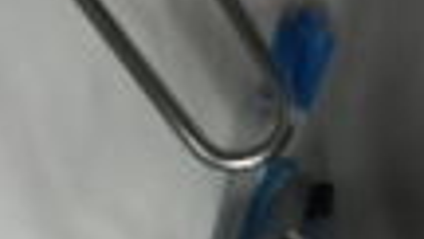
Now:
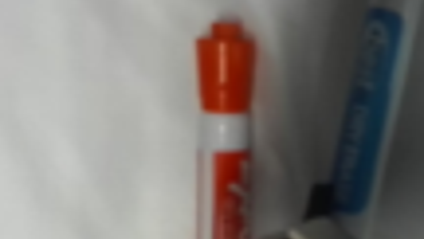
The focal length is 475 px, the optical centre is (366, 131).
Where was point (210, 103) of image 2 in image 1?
out of view
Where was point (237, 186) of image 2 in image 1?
out of view
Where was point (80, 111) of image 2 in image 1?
out of view
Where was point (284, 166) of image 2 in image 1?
out of view
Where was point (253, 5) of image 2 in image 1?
out of view
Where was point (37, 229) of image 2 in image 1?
out of view
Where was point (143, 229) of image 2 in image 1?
out of view
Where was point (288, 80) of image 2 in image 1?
out of view
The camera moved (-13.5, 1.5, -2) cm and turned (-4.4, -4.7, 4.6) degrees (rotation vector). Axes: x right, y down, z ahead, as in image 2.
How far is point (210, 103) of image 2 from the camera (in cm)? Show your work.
Match in image 1: out of view, so can't triangulate
Depth by eye ≈ 15.4 cm
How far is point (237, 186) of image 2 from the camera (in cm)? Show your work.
Match in image 1: out of view, so can't triangulate
Depth by eye ≈ 15.9 cm
